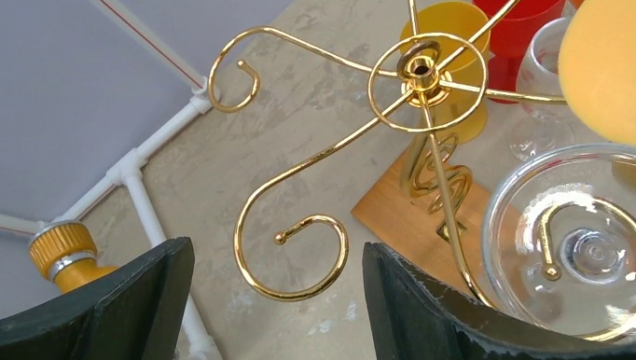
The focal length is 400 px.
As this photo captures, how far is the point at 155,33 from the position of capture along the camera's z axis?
0.580m

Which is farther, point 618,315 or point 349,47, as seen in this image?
point 349,47

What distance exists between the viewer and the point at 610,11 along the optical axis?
5.59 inches

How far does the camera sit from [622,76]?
137 millimetres

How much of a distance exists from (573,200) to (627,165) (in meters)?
0.018

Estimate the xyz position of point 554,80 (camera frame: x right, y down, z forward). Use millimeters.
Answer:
(186, -79, 322)

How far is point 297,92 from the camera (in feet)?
2.044

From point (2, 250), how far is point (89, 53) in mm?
339

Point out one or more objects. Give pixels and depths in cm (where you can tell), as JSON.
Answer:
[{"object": "unoccupied curl", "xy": [292, 255], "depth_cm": 53.5}, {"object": "clear wine glass", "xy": [581, 242]}]

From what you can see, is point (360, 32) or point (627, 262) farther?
point (360, 32)

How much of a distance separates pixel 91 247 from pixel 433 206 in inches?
13.04

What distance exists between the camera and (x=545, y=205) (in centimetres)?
13.3

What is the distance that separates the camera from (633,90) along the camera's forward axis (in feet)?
0.440

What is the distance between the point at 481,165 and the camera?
19.37 inches

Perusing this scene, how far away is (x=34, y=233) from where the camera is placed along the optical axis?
2.118 feet

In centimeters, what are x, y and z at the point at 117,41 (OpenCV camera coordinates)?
(-28.4, -19.6, 54.6)

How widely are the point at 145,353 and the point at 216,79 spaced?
0.648 metres

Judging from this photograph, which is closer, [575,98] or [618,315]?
[618,315]
